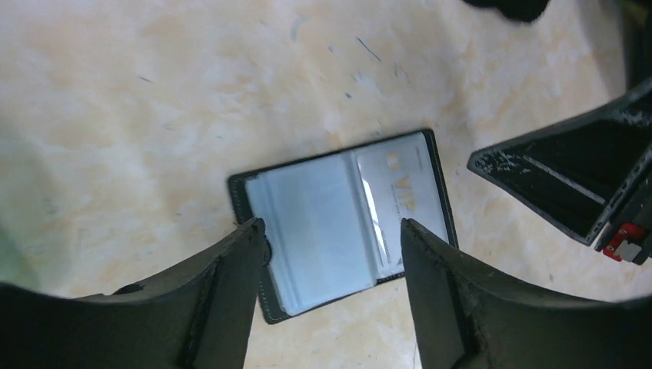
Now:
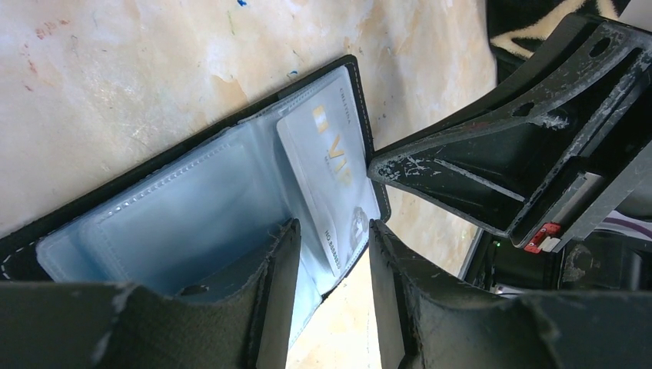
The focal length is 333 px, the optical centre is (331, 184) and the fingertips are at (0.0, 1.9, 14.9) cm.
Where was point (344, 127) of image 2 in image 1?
[415, 171]
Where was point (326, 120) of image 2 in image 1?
[398, 163]
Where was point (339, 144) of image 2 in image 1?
[408, 180]
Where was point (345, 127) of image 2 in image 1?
[416, 171]
